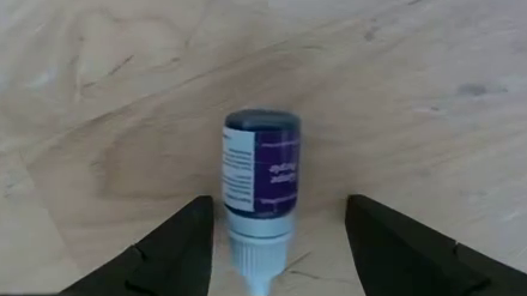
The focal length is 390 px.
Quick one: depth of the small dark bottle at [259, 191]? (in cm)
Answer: The small dark bottle at [259, 191] has a depth from the camera of 9.8 cm.
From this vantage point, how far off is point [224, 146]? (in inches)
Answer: Point [224, 146] has a depth from the camera of 3.9 in.
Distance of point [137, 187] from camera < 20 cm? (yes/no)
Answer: yes
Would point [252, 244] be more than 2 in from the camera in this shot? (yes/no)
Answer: yes
